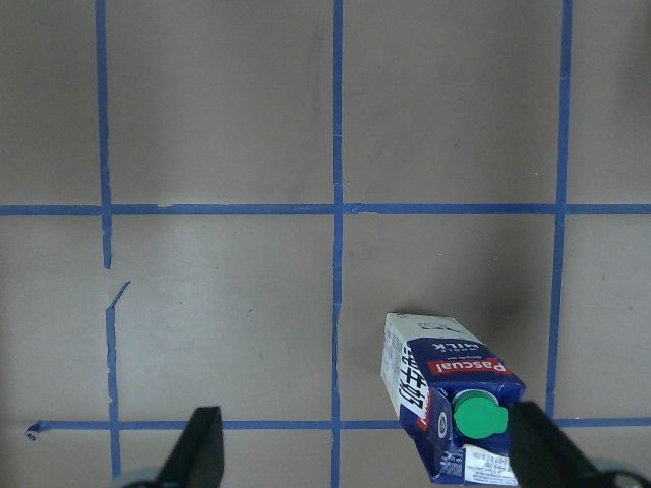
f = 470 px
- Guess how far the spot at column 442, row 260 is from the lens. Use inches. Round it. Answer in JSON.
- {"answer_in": 20}
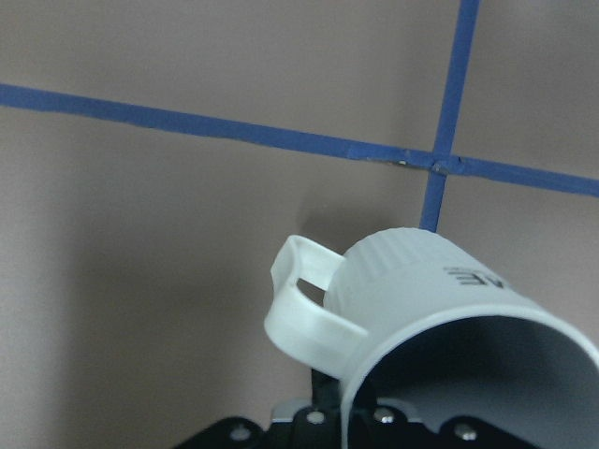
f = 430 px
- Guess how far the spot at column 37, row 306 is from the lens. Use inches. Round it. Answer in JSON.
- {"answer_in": 8}
